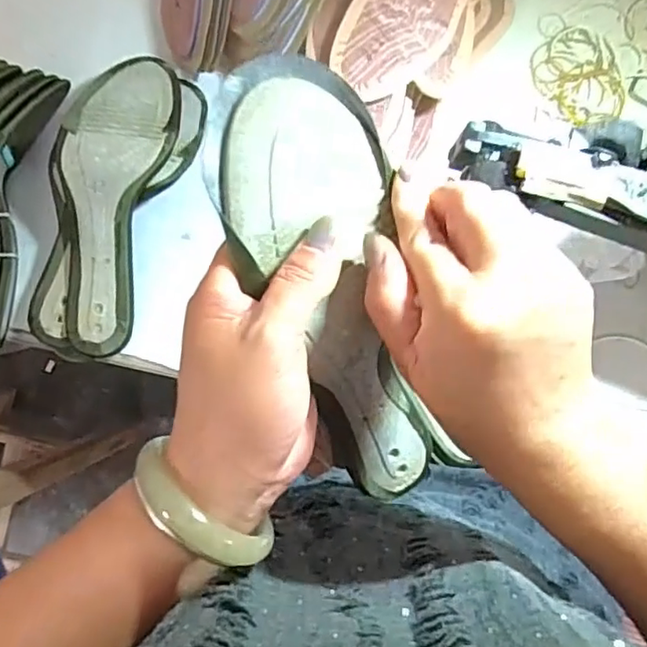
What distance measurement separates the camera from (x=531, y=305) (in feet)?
0.74

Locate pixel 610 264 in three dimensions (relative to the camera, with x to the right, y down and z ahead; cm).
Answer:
(26.0, -5.4, 54.5)

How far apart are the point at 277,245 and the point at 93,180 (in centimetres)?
29.5

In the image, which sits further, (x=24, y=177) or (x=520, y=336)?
(x=24, y=177)

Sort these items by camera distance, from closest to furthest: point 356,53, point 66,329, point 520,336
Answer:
point 520,336 → point 356,53 → point 66,329

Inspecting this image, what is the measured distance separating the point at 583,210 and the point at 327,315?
8.20 inches

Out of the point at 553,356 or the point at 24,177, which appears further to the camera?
the point at 24,177

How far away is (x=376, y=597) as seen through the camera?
0.26m

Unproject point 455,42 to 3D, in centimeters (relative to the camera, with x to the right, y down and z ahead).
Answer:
(10.8, -22.9, 49.1)

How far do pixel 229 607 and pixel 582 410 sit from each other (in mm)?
444

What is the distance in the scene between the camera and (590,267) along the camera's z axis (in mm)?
545

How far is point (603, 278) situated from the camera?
0.55 metres

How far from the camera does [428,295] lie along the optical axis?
0.24 metres

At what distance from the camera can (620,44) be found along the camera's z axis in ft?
1.84

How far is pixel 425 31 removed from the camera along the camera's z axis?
471mm

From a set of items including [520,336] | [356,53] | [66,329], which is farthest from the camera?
[66,329]

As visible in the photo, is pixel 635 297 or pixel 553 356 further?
pixel 635 297

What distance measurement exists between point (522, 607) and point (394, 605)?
2.11 inches

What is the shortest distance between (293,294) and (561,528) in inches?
5.96

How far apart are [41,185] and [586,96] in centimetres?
49.8

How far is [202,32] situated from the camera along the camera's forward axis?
49.6 centimetres

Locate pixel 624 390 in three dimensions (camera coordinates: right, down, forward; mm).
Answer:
(282, 63, 564)

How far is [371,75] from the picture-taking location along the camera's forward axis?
468 millimetres
